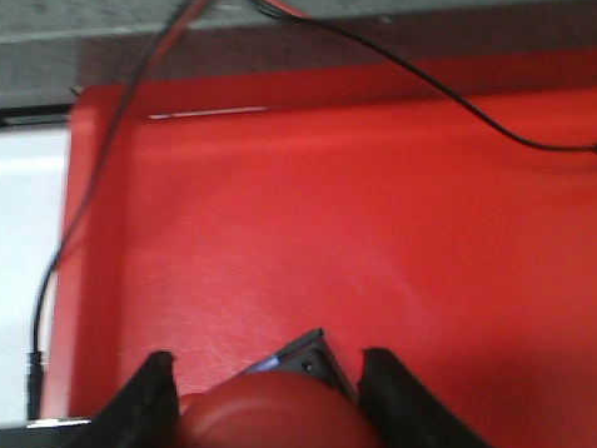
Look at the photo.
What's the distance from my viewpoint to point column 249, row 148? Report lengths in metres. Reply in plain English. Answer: Somewhere near 0.332m.
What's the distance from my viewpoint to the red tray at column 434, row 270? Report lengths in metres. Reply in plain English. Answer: Somewhere near 0.307m.
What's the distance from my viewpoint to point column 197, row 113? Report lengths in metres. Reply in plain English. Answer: Somewhere near 0.335m.
